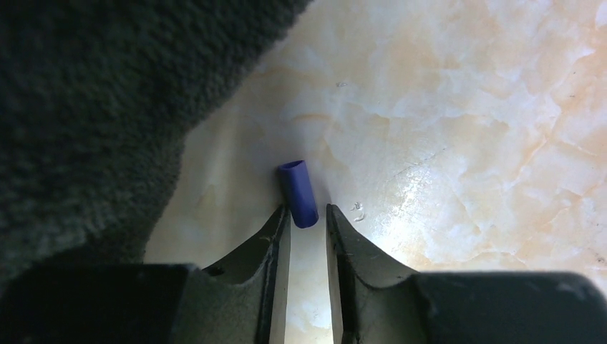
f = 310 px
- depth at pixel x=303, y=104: 5.5 inches
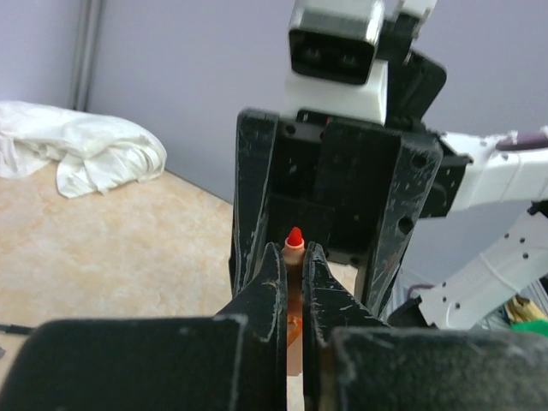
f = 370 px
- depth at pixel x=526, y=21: 22.0 inches
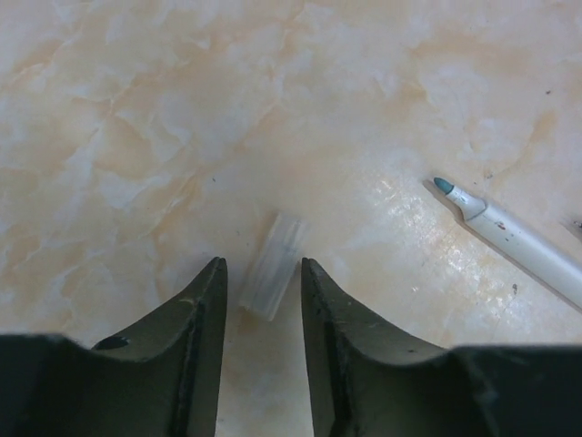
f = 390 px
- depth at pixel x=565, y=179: 6.6 inches
